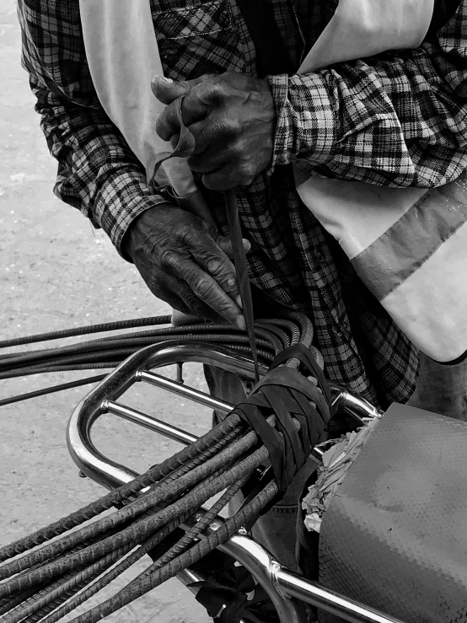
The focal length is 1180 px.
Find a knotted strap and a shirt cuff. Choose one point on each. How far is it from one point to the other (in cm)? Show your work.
Knotted strap: pixel (286, 410), depth ≈ 127.7 cm
Shirt cuff: pixel (303, 120), depth ≈ 137.1 cm
Gap in the image plane ≈ 33.1 cm
Depth gap = 137.1 − 127.7 = 9.4 cm
Distance = √(gap in the image plane² + depth gap²) = √(33.1² + 9.4²) = 34.4 cm
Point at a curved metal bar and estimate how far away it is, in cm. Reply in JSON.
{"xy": [122, 384], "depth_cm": 151.0}
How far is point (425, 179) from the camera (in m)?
1.419
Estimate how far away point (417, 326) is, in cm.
146.8
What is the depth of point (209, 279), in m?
1.457
